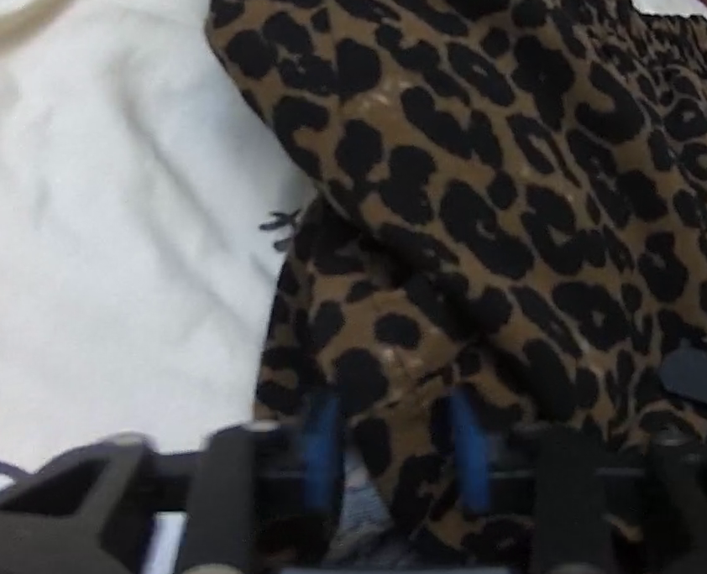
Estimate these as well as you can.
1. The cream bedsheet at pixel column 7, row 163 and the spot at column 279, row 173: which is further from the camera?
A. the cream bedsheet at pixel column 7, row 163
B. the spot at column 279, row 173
B
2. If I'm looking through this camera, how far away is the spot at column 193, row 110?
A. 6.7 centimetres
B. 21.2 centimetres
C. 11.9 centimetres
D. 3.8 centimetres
B
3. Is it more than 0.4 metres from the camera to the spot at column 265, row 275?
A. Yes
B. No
B
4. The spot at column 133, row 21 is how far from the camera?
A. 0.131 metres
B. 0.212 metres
B
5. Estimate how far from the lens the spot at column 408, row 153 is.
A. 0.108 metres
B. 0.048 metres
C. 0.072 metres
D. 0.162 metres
D
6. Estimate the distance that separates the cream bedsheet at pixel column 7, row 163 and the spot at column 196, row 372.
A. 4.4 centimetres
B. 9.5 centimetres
B
